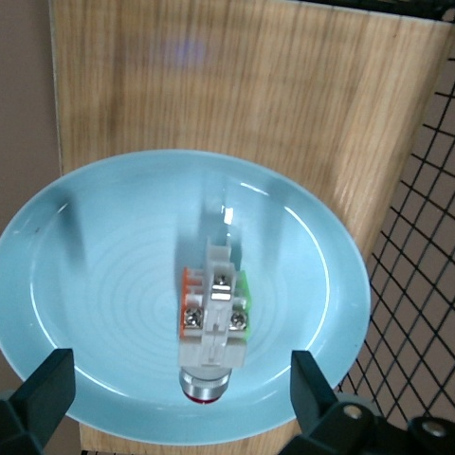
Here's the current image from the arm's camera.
Would shoving the plate at (89, 284) leftward bring it closer to the middle of the picture?
A) yes
B) no
B
When adding a border on one side to centre the plate at (89, 284), which side is left without a border, right or left?
A) right
B) left
A
